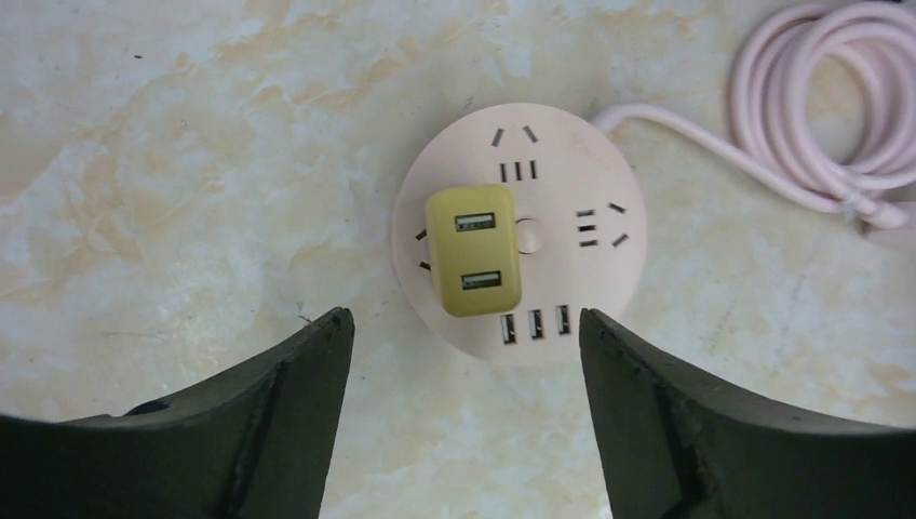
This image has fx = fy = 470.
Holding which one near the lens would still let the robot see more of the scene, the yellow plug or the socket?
the yellow plug
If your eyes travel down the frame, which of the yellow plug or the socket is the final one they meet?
the yellow plug
